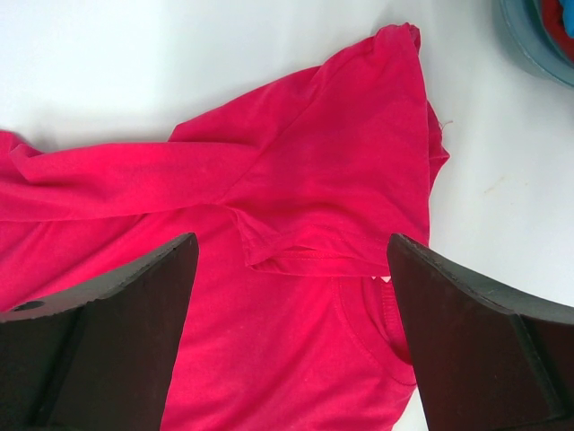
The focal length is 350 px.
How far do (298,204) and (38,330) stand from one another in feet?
0.781

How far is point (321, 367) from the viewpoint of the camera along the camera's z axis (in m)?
0.307

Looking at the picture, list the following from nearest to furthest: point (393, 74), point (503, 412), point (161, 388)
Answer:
point (503, 412) → point (161, 388) → point (393, 74)

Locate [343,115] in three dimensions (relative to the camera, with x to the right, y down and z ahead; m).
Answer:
(0.041, -0.081, 0.277)

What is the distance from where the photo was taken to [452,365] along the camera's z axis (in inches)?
3.67

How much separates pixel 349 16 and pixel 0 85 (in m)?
0.315

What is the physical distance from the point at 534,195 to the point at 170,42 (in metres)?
0.323

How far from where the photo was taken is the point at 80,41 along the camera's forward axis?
302 mm

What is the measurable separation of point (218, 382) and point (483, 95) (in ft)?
1.090

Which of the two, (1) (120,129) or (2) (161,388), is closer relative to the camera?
(2) (161,388)

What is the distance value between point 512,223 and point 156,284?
28.0 centimetres

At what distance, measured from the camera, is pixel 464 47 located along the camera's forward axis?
10.57 inches

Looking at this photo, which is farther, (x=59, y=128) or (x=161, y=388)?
(x=59, y=128)

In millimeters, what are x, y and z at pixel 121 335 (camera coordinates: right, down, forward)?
(-43, 30, 89)

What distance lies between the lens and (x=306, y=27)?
0.280m

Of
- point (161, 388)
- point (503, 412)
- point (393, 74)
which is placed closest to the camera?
point (503, 412)

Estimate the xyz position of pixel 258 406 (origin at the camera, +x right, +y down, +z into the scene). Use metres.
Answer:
(-0.030, 0.172, 0.319)

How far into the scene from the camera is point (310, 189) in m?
0.289

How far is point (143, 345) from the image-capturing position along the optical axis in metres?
0.101

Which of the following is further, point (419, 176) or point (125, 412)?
point (419, 176)

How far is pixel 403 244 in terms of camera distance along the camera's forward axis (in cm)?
13.1

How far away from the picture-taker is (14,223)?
0.327m
